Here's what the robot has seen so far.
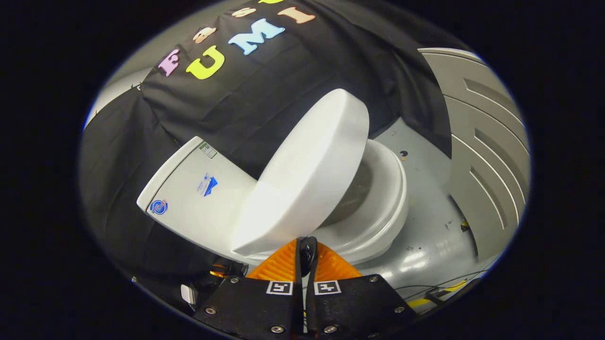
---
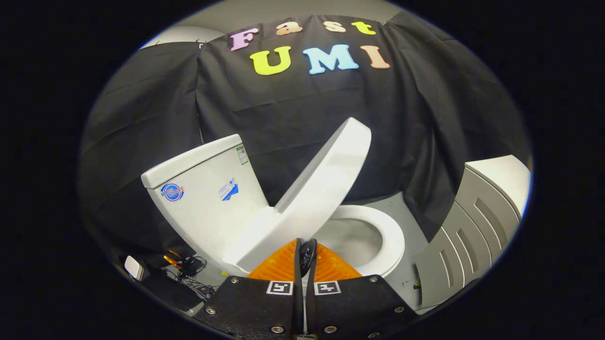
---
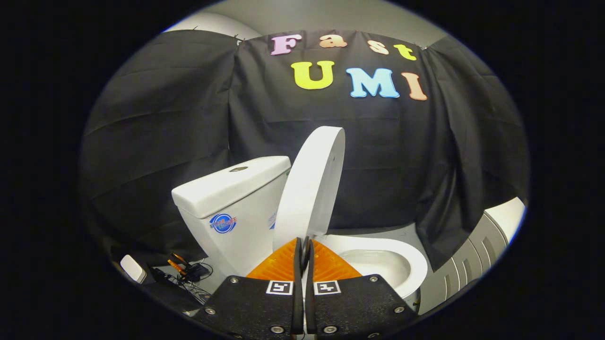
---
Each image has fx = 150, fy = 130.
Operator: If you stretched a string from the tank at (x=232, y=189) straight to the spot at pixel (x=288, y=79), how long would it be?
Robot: ~1255 mm
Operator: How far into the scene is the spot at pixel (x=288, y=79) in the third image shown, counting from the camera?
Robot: 1057 mm from the camera.
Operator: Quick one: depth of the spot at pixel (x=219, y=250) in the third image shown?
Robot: 217 mm or so.
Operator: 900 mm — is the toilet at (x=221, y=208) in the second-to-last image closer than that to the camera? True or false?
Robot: True.
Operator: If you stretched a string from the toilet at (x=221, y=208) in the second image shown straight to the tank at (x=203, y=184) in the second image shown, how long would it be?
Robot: My estimate is 91 mm.
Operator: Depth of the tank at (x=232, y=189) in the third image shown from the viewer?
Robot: Approximately 252 mm.
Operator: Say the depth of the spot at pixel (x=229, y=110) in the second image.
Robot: 1028 mm.
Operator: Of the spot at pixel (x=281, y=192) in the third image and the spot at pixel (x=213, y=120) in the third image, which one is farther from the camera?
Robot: Looks like the spot at pixel (x=213, y=120) in the third image.
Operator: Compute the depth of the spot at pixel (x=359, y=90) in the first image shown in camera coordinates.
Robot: Its depth is about 889 mm.
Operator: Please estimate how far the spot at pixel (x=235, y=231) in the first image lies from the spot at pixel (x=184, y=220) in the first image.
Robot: Just about 156 mm.
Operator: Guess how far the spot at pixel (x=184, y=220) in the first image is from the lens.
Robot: Close to 294 mm.
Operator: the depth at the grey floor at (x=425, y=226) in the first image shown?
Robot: 401 mm, roughly.
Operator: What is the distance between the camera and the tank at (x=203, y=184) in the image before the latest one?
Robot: It's 325 mm away.
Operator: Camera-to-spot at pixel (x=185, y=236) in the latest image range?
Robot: Estimated at 675 mm.
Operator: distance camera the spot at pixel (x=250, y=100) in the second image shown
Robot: The depth is 1017 mm.
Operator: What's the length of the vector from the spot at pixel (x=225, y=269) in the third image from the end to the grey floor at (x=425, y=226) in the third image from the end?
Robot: Around 1167 mm, point to point.
